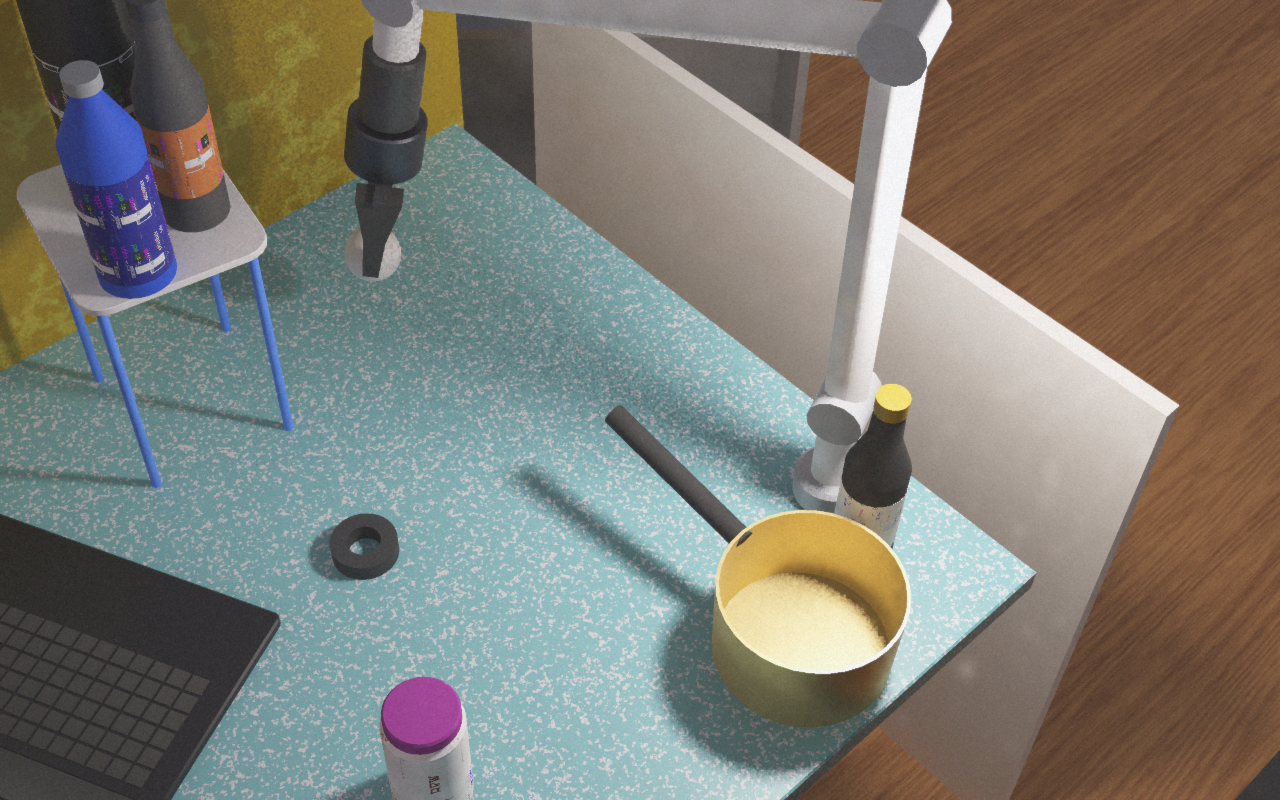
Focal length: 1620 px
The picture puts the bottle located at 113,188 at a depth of 1.29 m.
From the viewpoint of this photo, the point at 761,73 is 2.55 m away.
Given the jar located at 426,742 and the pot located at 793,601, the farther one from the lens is the pot.
